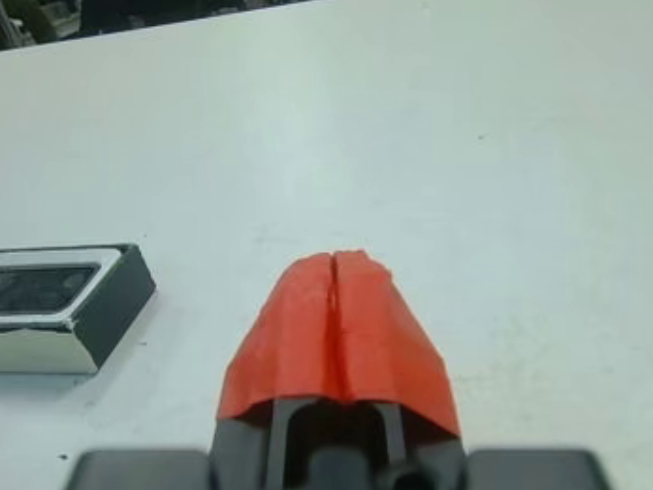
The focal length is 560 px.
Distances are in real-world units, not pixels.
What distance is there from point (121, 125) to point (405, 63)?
212mm

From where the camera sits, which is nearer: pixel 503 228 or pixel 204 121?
pixel 503 228

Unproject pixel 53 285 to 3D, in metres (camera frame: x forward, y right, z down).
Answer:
(0.197, -0.095, 0.014)

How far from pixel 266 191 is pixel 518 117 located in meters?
0.138

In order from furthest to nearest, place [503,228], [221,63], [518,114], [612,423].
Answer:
[221,63], [518,114], [503,228], [612,423]

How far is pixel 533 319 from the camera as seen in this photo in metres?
0.168

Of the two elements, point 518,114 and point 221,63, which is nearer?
point 518,114

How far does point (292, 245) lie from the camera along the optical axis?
232 mm

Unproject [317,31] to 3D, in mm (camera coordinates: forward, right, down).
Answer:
(571, -9, -203)

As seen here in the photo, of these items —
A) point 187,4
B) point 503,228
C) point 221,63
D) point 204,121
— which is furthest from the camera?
point 187,4

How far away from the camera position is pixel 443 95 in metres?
0.356

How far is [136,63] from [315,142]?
1.192 feet

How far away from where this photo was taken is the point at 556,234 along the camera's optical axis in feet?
0.674

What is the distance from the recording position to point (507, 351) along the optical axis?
0.158m

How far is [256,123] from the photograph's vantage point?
1.231 ft

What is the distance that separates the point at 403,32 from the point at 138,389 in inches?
16.33

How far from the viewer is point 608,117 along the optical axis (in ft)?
0.935

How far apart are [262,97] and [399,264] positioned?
0.251m

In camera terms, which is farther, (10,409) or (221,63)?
(221,63)

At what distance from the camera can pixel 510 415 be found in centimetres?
13.8

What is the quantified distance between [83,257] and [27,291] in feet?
0.074

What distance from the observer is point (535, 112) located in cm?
30.9

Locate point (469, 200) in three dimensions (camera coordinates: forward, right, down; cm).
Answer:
(23.9, 6.0, -1.8)
